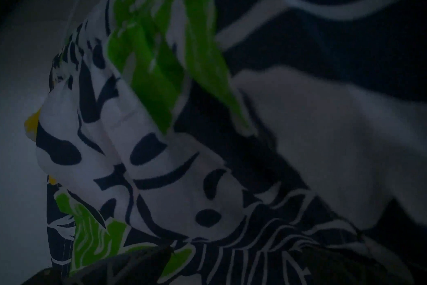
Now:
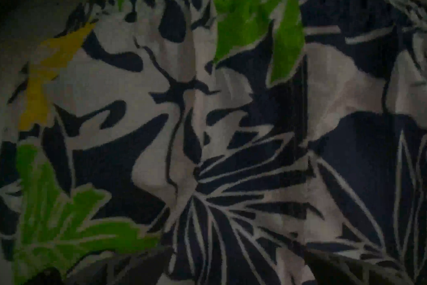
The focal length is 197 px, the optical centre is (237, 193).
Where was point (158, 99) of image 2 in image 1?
moved
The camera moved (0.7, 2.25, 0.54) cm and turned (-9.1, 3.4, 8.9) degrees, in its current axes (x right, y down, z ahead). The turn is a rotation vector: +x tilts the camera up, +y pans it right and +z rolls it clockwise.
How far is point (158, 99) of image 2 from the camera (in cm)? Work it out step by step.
Same point in image 1: it moved, so can't triangulate
Depth ≈ 10.9 cm
